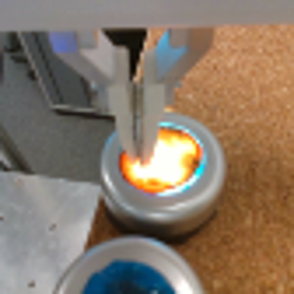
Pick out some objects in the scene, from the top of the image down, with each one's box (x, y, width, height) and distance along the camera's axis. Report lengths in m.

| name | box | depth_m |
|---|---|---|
| silver metal round container | [102, 112, 122, 126] | 0.176 |
| gray metal plate | [0, 172, 102, 122] | 0.680 |
| silver metal round container | [56, 238, 147, 56] | 0.161 |

